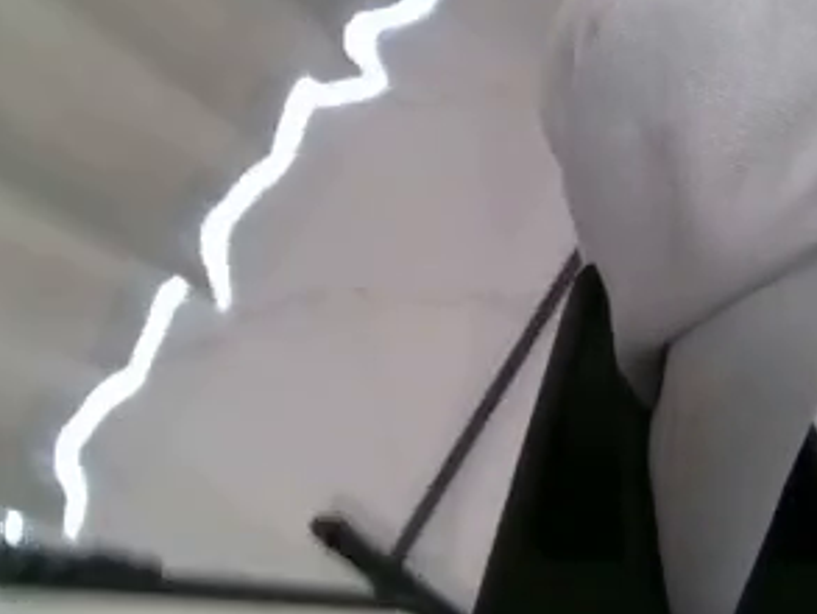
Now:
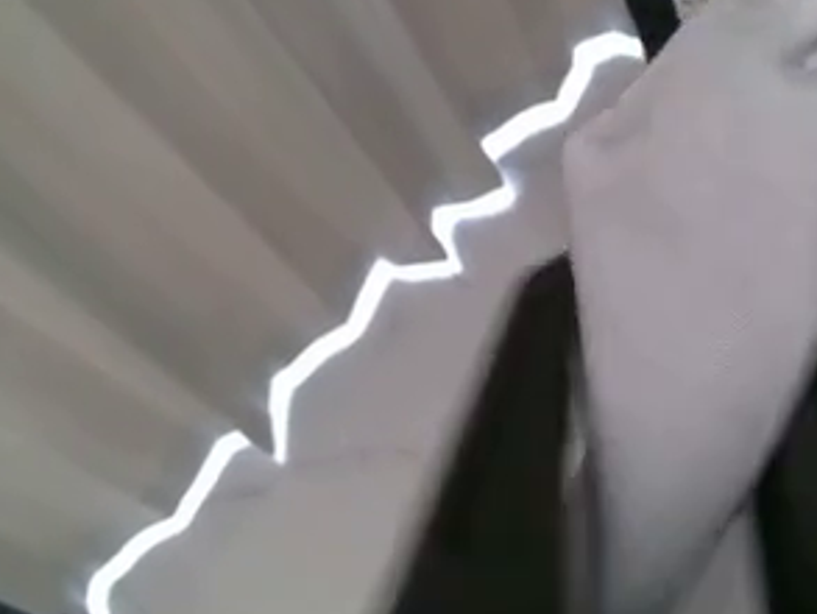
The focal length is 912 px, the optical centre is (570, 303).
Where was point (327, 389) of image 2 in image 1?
[263, 227]
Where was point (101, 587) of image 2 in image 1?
[69, 448]
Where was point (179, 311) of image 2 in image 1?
[87, 166]
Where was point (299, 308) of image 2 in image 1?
[219, 148]
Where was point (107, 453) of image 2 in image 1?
[42, 323]
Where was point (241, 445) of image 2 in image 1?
[183, 295]
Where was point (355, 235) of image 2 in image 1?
[269, 68]
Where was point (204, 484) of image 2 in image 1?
[153, 338]
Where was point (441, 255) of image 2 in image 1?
[360, 71]
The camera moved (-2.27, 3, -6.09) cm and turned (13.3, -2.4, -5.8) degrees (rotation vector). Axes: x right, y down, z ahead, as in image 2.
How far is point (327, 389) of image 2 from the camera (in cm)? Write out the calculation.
Same point in image 1: (263, 227)
Lens distortion: small
Without the rotation = (263, 227) rotated by (-13.3, 2.4, 5.8) degrees = (302, 410)
Disparity in x = 302 - 327 = -25 px
Pixels from centre = 302 - 570 = -268 px
Depth = (focal length * move right - pixels from centre * move ahead) / disparity = (912 * (-2.27) - (-268) * (-6.09)) / (-25) = (-2070.24 - 1632.12) / (-25) = -3702.36 / (-25) = 148.1 cm
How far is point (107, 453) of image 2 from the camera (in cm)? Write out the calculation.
Same point in image 1: (42, 323)
Lens distortion: small
Without the rotation = (42, 323) rotated by (-13.3, 2.4, 5.8) degrees = (69, 484)
Disparity in x = 69 - 107 = -38 px
Pixels from centre = 69 - 570 = -501 px
Depth = (focal length * move right - pixels from centre * move ahead) / disparity = (912 * (-2.27) - (-501) * (-6.09)) / (-38) = (-2070.24 - 3051.09) / (-38) = -5121.33 / (-38) = 134.8 cm
